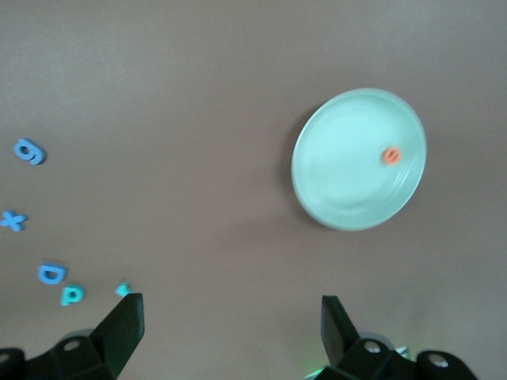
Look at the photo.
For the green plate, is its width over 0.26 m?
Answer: No
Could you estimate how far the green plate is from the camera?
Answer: 0.458 m
